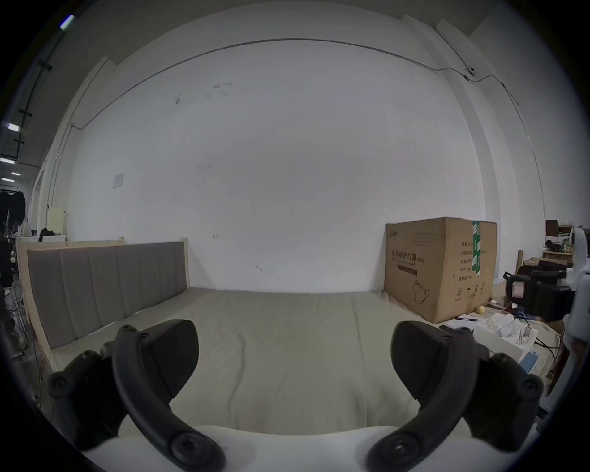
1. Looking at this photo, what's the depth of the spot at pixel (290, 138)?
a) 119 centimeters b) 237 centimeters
a
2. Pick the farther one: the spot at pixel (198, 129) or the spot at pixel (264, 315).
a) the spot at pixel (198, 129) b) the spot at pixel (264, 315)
a
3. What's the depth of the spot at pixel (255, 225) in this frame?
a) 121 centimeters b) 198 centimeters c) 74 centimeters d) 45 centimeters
a
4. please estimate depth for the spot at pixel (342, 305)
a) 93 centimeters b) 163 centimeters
a
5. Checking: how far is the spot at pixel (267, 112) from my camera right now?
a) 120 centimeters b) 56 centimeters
a
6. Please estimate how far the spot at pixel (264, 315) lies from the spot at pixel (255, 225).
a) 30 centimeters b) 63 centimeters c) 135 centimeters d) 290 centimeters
b
